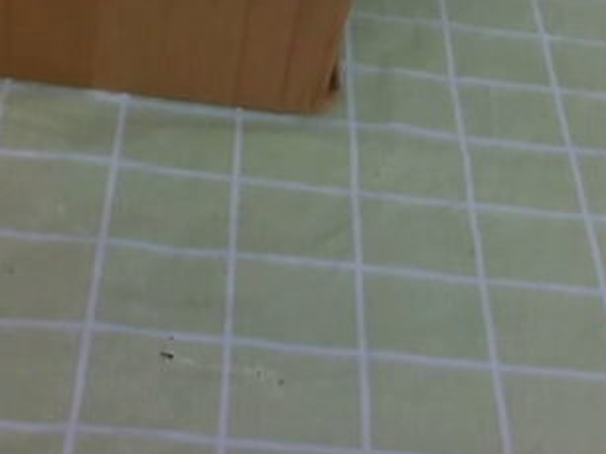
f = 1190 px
For this image, is the spot at pixel (470, 237) less than 100 cm away from the camera?
(A) Yes
(B) No
Answer:
A
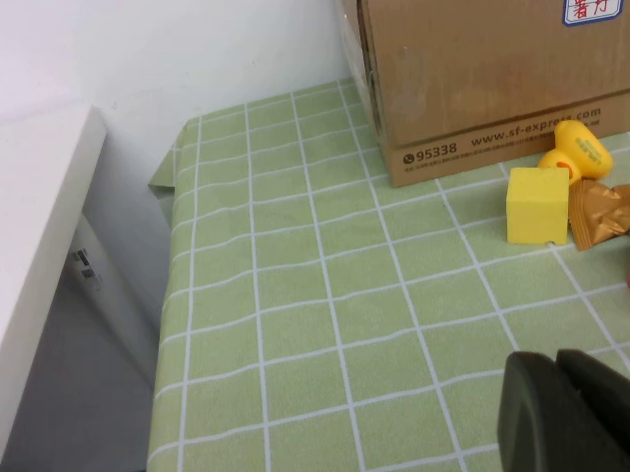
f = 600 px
For this image, is the spot at pixel (551, 317) less than 15 cm away from the camera?
(A) Yes
(B) No
Answer:
B
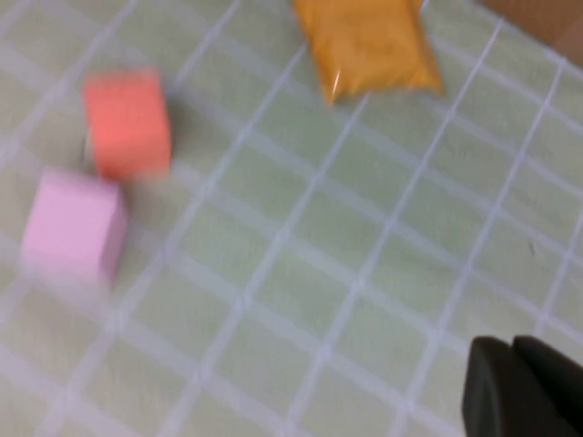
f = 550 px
For this image, is the spot at pixel (371, 273) less than 20 cm away from the camera?
(A) Yes
(B) No
Answer:
B
